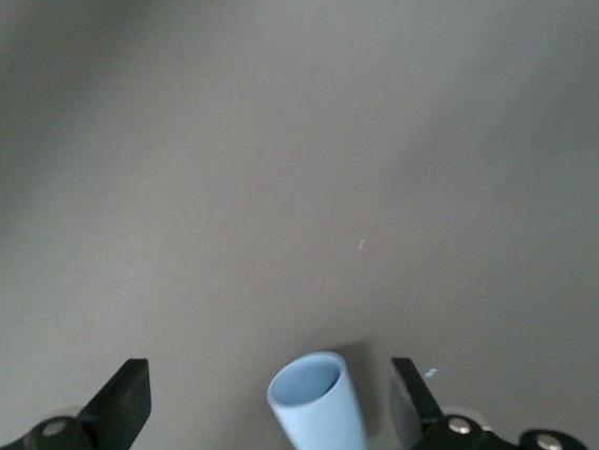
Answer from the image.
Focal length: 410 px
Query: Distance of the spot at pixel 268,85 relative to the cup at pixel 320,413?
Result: approx. 30.3 cm
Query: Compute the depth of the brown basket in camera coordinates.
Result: I can't spot any brown basket.
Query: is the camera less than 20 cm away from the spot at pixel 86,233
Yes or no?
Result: no
